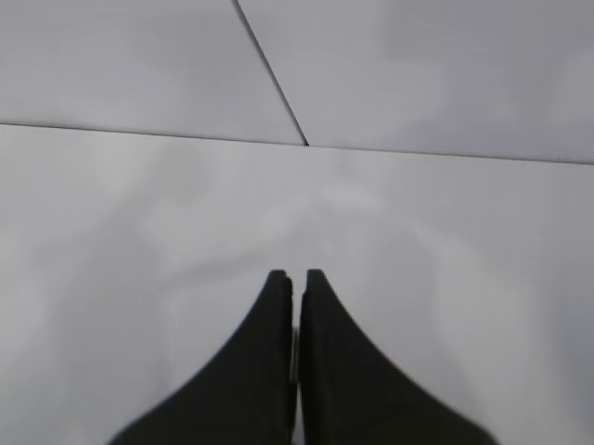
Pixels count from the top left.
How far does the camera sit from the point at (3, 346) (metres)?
0.341 metres
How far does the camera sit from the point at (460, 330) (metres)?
0.253 metres
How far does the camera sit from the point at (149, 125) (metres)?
0.382 metres
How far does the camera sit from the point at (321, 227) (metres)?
0.310 metres
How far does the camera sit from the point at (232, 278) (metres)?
0.312 metres
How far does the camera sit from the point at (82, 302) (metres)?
0.340 metres
